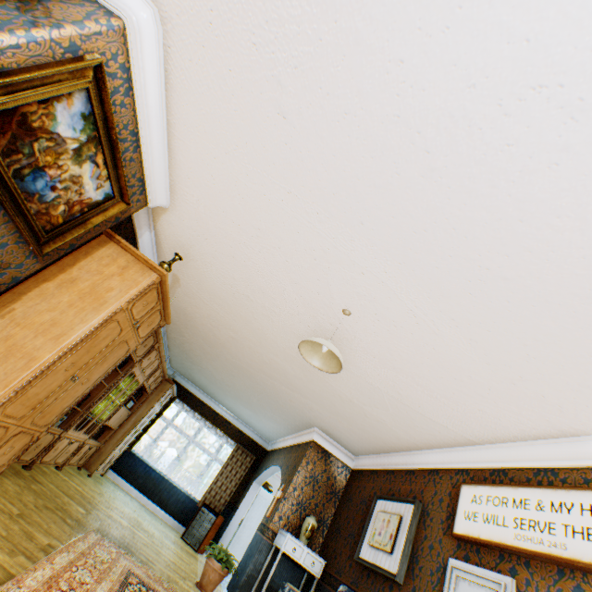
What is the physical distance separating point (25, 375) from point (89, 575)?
202 cm

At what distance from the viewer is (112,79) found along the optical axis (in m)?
2.27

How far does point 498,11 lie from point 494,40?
102mm

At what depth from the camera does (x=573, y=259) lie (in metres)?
1.84

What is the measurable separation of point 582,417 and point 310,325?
9.01 feet

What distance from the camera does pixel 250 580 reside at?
502 cm

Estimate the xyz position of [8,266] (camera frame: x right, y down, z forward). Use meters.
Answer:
(-2.44, -0.25, 2.51)

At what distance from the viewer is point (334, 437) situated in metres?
6.25

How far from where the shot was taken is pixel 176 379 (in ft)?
32.5

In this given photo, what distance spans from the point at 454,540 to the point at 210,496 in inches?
294

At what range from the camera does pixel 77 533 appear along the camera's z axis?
141 inches

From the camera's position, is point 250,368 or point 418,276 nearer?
point 418,276

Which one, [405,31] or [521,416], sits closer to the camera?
[405,31]

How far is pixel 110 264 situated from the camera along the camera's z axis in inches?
136

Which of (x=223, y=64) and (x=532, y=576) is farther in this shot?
(x=532, y=576)

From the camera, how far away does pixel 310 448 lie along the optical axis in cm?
635

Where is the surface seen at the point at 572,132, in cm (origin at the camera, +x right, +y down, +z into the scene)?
(138, -82, 148)

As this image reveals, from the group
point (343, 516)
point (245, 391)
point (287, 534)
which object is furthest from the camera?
point (245, 391)

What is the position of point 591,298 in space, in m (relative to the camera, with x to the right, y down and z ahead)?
(1.94, 0.02, 1.94)

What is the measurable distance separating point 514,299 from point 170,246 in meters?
4.20

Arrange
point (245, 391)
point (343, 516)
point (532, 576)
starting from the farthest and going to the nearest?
point (245, 391) > point (343, 516) > point (532, 576)

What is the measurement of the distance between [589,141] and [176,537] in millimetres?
9823

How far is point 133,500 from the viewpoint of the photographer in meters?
7.64
